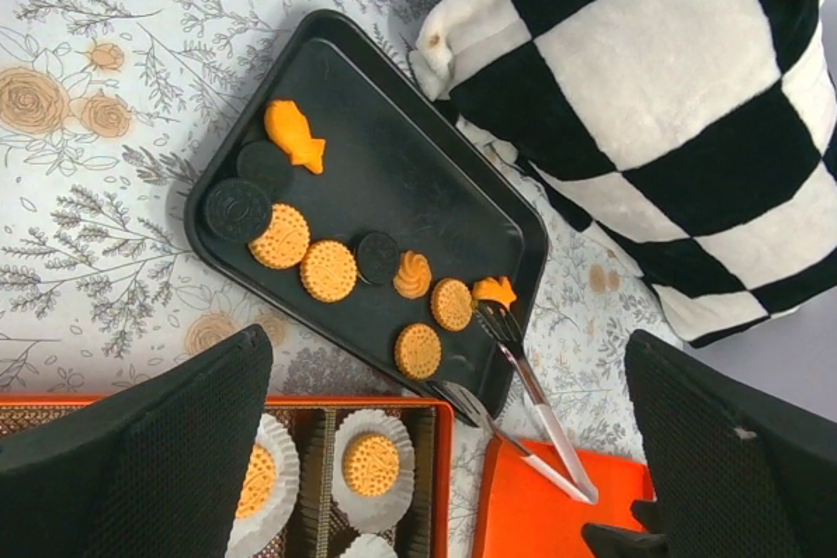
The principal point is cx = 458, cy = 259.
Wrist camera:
Give the orange fish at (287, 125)'s coordinates in the camera frame, in cm, with axes x right, y down, z forward.
[-12.8, -10.0, 45.1]
